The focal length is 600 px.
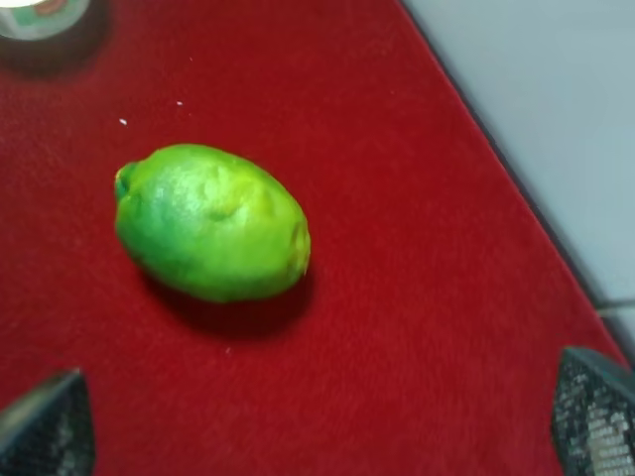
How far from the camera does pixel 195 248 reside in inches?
9.09

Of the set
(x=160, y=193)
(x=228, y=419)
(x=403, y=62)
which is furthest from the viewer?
(x=403, y=62)

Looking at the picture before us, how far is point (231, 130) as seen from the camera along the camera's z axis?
0.30 meters

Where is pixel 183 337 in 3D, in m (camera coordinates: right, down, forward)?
(-0.061, 0.044, 0.271)

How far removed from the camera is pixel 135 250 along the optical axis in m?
0.24

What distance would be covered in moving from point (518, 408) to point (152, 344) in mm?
175

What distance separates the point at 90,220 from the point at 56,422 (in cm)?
18.8

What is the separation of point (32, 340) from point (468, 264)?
0.20 metres

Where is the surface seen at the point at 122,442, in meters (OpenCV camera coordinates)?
(-0.084, 0.087, 0.261)

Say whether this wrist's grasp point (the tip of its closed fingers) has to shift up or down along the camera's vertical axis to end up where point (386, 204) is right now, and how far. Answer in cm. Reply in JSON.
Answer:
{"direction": "up", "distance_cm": 4.7}

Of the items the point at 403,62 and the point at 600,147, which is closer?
the point at 600,147

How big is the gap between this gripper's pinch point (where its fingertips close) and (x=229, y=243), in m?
0.12

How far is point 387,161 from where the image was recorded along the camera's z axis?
1.003 feet

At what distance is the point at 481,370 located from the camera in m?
0.29

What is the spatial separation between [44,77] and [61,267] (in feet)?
0.29

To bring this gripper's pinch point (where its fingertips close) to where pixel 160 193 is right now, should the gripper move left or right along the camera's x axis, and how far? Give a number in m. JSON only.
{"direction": "left", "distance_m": 0.064}

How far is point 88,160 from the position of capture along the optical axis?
284 millimetres

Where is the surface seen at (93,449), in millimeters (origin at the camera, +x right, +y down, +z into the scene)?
(-45, 42, 123)

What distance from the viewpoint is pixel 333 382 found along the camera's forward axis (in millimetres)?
278

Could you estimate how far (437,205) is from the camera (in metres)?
0.30

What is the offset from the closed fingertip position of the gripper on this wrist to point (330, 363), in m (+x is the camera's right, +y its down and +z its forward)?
(0.003, 0.028, 0.158)

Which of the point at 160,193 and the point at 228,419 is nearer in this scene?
the point at 160,193

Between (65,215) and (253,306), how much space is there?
9.5 centimetres

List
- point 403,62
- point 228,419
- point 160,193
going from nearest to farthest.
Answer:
point 160,193 → point 228,419 → point 403,62

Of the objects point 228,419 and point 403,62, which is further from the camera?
point 403,62

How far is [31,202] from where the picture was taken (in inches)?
10.87

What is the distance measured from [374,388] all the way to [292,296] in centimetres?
5.7
